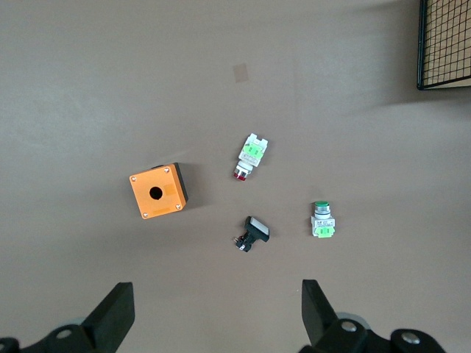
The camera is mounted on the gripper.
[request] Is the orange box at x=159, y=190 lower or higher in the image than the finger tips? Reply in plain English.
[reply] In the image, the orange box at x=159, y=190 appears higher than the finger tips.
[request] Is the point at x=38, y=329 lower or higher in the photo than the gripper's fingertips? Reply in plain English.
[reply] In the photo, the point at x=38, y=329 appears lower than the gripper's fingertips.
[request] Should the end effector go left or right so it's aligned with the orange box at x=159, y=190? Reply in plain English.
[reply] The orange box is positioned to the gripper's left.
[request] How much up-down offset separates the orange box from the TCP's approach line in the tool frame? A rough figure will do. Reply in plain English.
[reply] In the end effector frame, the vertical misalignment between the approach axis and the orange box is 16 millimeters up.
